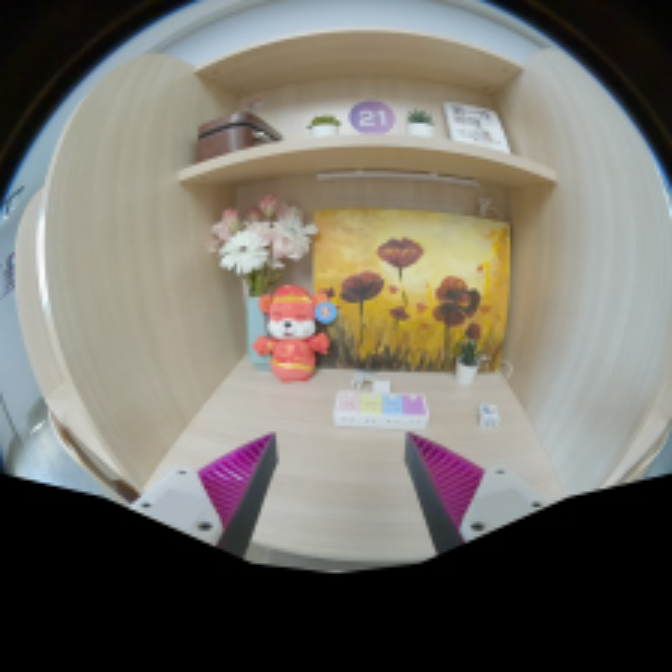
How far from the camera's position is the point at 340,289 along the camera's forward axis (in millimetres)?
625

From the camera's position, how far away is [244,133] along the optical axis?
1.178ft

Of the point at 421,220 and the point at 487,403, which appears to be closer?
the point at 487,403

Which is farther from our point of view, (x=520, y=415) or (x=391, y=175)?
(x=391, y=175)

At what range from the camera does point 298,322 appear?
0.59 m

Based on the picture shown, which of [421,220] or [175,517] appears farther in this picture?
[421,220]

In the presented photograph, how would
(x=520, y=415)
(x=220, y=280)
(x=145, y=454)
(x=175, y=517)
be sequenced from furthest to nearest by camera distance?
(x=220, y=280)
(x=520, y=415)
(x=145, y=454)
(x=175, y=517)

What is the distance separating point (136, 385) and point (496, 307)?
0.79 meters

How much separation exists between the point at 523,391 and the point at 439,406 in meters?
0.22

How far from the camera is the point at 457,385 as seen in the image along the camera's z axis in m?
0.58

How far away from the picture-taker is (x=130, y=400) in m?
0.33

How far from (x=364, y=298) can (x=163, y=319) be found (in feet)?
1.47

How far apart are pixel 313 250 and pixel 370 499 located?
21.42 inches

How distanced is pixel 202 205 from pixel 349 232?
358 millimetres

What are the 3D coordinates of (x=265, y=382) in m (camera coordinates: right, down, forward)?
(-0.180, 0.120, 0.644)

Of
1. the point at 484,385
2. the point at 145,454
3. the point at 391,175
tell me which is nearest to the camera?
the point at 145,454

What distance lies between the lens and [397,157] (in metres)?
0.40

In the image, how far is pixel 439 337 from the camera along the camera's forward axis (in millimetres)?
611

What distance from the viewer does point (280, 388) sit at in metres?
0.62

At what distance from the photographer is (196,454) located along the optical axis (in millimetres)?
414

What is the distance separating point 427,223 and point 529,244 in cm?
25.4

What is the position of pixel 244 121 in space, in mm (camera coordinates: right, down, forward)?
(-173, -401, 341)

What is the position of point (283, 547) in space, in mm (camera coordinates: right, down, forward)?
(-73, 291, 263)
